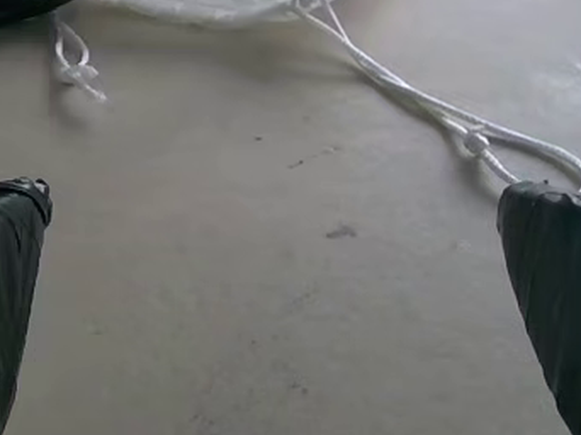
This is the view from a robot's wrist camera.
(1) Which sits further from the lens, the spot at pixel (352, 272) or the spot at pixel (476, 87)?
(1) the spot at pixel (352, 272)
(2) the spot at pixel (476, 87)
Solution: 2
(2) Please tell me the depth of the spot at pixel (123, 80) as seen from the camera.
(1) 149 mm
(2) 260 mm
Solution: 2
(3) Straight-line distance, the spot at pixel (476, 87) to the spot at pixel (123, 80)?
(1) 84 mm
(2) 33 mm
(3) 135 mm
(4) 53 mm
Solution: 3
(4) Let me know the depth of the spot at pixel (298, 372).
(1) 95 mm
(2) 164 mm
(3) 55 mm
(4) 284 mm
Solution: 2
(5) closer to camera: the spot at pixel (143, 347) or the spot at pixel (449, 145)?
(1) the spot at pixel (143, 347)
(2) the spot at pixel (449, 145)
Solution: 1
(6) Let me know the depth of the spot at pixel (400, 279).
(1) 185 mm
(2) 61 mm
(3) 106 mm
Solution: 1
